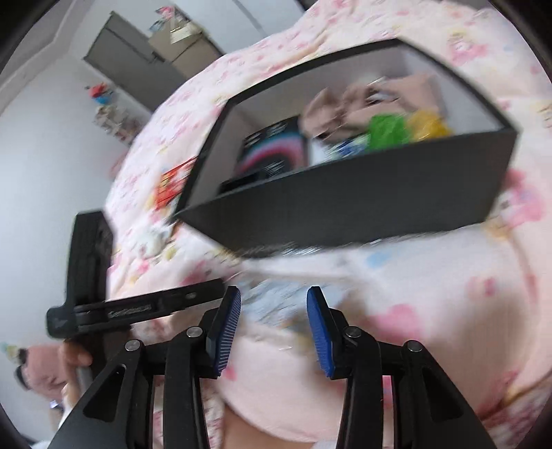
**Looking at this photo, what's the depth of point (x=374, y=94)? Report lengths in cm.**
19.0 cm

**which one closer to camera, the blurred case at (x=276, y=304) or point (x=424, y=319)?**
point (x=424, y=319)

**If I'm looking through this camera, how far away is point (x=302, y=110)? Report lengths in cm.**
30.3 cm

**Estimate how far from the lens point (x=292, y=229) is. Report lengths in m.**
0.187 m

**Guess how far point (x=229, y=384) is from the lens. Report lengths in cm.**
16.6 cm

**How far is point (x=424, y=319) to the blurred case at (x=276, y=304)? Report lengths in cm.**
12.2 cm

